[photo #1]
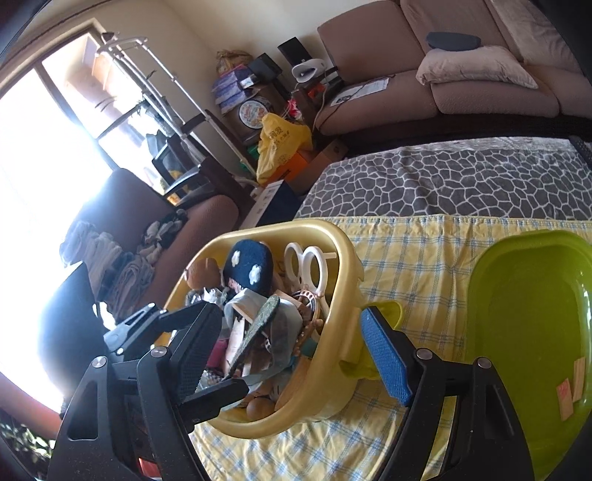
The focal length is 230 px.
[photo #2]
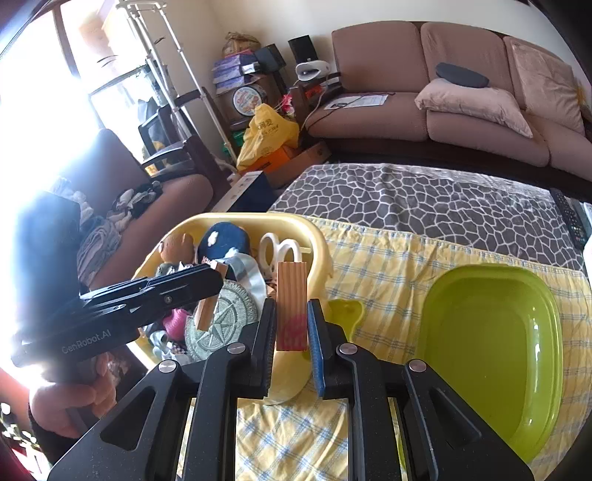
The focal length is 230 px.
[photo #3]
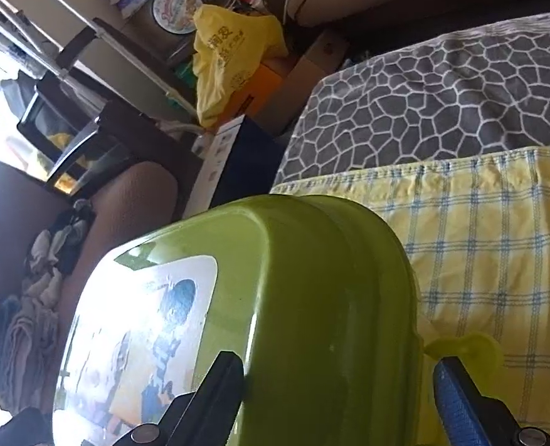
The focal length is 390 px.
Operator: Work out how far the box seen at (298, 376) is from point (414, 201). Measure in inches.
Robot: Estimated: 10.7 inches.
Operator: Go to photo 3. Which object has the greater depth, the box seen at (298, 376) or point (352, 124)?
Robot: Point (352, 124) sits farther back.
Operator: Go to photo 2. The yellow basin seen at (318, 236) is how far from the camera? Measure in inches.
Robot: Around 8.2 inches.
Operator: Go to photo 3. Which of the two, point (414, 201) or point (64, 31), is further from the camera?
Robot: Point (64, 31), I'd say.
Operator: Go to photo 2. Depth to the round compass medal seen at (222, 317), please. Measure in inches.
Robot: 7.2 inches from the camera.
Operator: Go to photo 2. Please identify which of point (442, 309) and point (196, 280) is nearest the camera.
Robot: Should be point (196, 280).
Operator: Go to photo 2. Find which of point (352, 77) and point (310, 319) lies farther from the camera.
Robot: Point (352, 77) sits farther back.
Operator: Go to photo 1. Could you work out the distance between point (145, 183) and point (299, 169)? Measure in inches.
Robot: About 36.6 inches.
